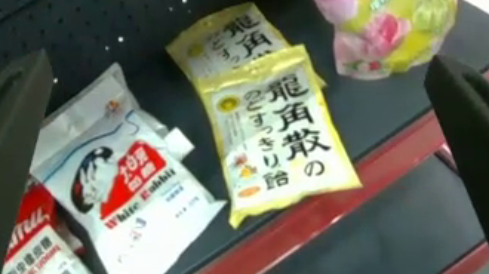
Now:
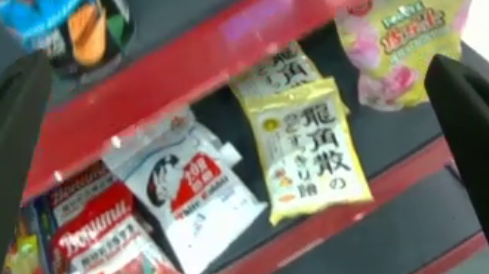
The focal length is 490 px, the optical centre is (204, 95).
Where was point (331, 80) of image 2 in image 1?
[300, 48]
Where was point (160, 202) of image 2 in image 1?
[88, 206]
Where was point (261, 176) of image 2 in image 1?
[218, 168]
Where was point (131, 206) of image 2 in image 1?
[50, 214]
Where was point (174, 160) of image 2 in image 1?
[106, 153]
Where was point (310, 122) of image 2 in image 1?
[277, 97]
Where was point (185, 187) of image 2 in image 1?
[120, 186]
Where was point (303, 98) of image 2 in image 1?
[267, 71]
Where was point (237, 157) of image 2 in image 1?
[188, 147]
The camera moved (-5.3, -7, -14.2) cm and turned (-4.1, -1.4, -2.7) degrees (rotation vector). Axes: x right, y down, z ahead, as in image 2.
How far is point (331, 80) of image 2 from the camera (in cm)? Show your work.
Same point in image 1: (300, 48)
Lens distortion: small
Corrected for the turn = (300, 48) rotated by (4.1, 1.4, 2.7) degrees = (316, 17)
Parallax in y = 17 - 80 = -63 px
Pixels from centre = 17 - 95 = -78 px
Depth = (focal length * move down - pixels from centre * move ahead) / parallax = (490 * (-7) - (-78) * (-14.2)) / (-63) = (-3430 - 1107.6) / (-63) = -4537.6 / (-63) = 72.0 cm
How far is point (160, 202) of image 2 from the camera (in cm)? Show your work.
Same point in image 1: (88, 206)
Lens distortion: small
Corrected for the turn = (88, 206) rotated by (4.1, 1.4, 2.7) degrees = (98, 164)
Parallax in x = 98 - 160 = -62 px
Pixels from centre = 98 - 204 = -106 px
Depth = (focal length * move right - pixels from centre * move ahead) / parallax = (490 * (-5.3) - (-106) * (-14.2)) / (-62) = (-2597 - 1505.2) / (-62) = -4102.2 / (-62) = 66.2 cm
